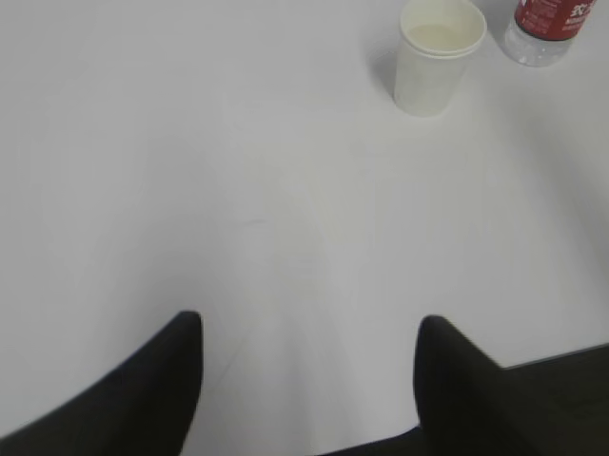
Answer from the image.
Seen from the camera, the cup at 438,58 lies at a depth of 36.6 centimeters.
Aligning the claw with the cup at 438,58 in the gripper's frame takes 10.0 centimeters right and 5.3 centimeters up.
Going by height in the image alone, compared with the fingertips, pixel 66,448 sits lower.
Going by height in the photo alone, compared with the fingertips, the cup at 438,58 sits higher.
